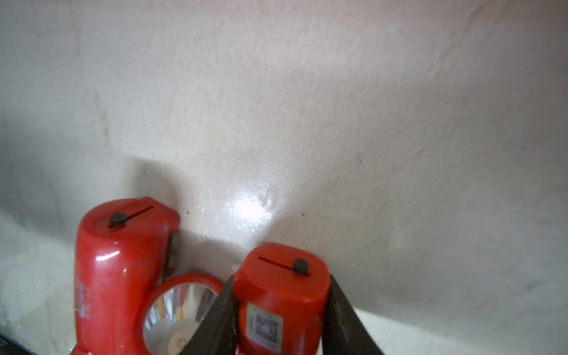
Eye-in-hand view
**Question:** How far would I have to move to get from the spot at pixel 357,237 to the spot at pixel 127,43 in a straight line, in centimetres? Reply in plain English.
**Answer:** In the real scene, the spot at pixel 357,237 and the spot at pixel 127,43 are separated by 13.5 cm, point to point.

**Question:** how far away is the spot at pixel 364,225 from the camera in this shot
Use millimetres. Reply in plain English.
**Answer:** The range from the camera to the spot at pixel 364,225 is 88 mm.

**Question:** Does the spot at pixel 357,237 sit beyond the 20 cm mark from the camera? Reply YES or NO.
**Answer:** NO

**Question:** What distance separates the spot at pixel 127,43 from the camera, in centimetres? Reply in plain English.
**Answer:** The camera sees the spot at pixel 127,43 at a depth of 9.3 cm.

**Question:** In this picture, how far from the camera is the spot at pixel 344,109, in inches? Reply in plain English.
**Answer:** In this image, the depth of the spot at pixel 344,109 is roughly 3.0 in.

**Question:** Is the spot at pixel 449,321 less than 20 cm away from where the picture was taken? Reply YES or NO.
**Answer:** YES

